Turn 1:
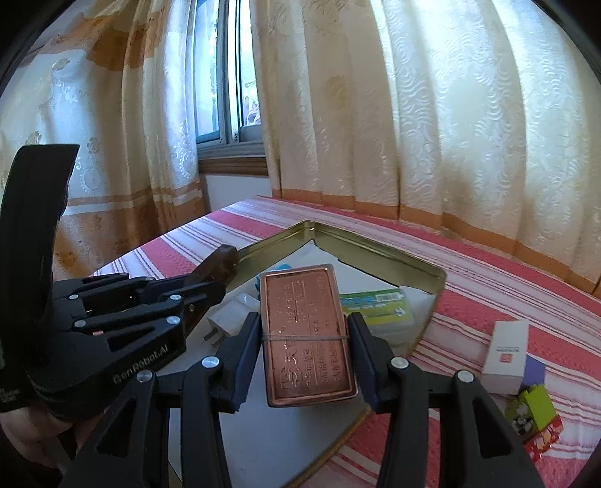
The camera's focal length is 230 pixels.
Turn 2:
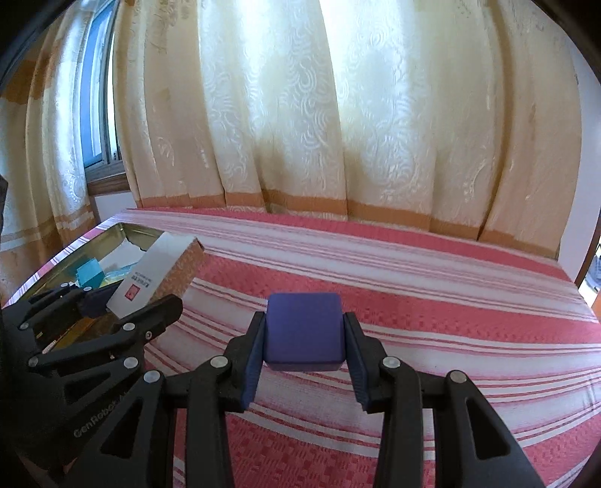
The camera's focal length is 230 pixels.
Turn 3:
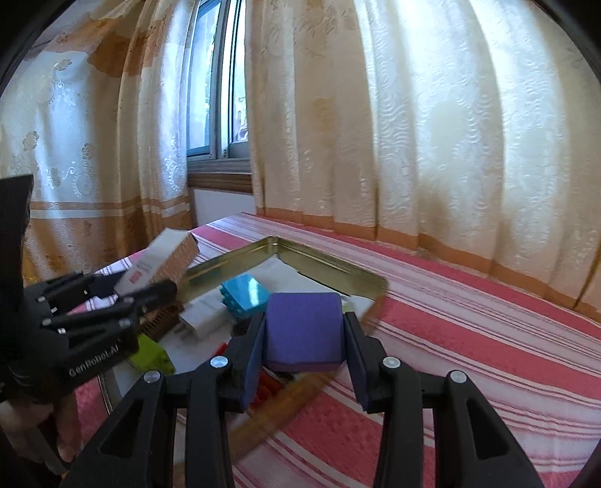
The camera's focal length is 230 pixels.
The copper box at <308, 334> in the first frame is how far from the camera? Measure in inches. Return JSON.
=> {"result_in": 4.2}
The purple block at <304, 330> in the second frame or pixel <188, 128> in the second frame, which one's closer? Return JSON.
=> {"result": "purple block at <304, 330> in the second frame"}
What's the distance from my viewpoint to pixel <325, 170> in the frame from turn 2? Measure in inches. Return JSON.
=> {"result_in": 14.0}
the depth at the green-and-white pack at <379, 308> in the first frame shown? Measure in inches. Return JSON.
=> {"result_in": 7.5}
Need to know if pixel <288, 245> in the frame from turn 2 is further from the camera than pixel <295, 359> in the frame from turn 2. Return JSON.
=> {"result": true}
